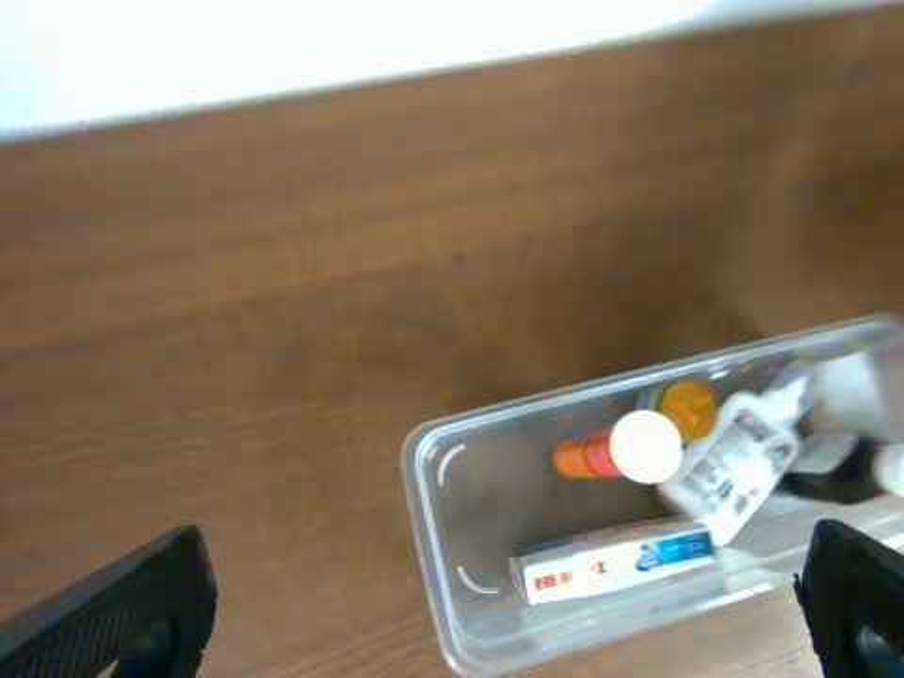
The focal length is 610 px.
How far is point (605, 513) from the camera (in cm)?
42.9
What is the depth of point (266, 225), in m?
0.44
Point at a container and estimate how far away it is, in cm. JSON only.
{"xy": [494, 505], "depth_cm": 42.0}
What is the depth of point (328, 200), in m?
0.45
